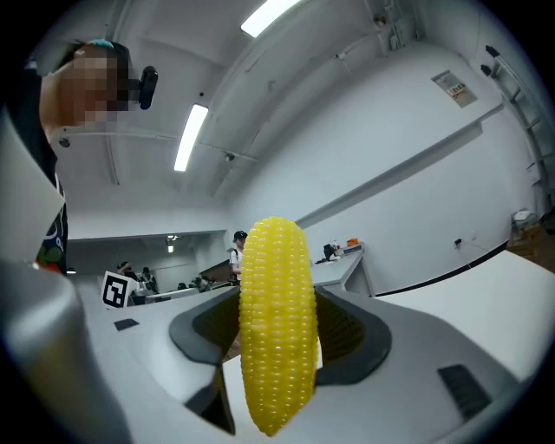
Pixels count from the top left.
Tell me the distance from the viewpoint to the point at (283, 147). I need it in centimeters.
About 219 centimeters
Tell me the distance from the viewpoint to the point at (212, 129). I need it in centimeters.
About 190 centimeters
Tell me the distance from the viewpoint to the point at (224, 164). I need it in centimeters.
About 276 centimeters
Tell me the distance from the viewpoint to the point at (356, 277). I need it in centimeters.
About 152 centimeters
Tell me the distance from the viewpoint to the point at (194, 217). I need it in centimeters.
About 286 centimeters
Tell me the distance from the viewpoint to the point at (318, 213). I need it in centimeters.
About 193 centimeters
Camera-to-point at (244, 194) range (centimeters)?
About 307 centimeters
